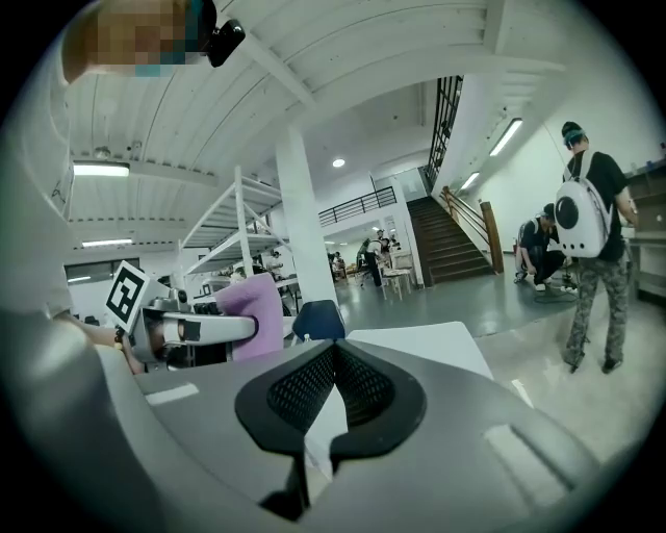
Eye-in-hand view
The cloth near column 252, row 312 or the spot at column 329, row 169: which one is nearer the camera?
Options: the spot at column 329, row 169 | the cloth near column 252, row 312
the cloth near column 252, row 312
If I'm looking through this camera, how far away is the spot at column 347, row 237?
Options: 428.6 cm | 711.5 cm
711.5 cm
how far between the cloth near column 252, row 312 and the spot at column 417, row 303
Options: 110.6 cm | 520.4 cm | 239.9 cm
239.9 cm
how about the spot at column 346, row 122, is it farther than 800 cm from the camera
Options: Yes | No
No
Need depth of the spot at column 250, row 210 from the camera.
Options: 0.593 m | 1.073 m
1.073 m
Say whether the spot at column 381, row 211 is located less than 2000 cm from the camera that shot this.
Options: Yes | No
Yes
